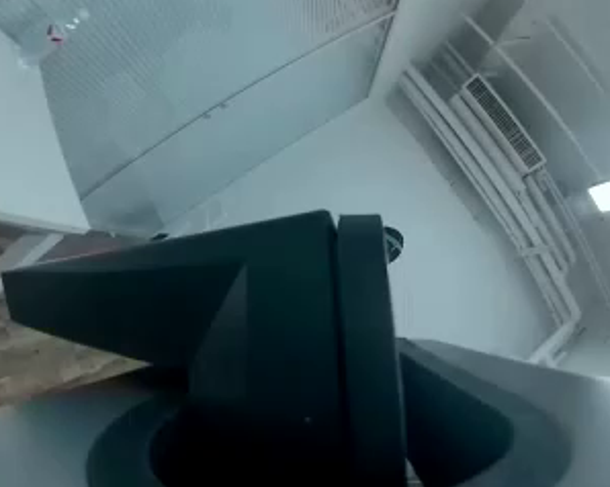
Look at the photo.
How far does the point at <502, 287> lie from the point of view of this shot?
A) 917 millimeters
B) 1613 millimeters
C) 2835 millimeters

C

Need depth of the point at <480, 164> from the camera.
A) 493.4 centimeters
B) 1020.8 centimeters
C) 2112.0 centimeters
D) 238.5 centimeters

D

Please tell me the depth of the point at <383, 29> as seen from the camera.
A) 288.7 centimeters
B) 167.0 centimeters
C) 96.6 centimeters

B

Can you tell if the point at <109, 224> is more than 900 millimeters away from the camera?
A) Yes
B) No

A

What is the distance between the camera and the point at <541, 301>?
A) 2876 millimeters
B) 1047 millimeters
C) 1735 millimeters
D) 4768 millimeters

A

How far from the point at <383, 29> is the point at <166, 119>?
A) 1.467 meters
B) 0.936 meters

A

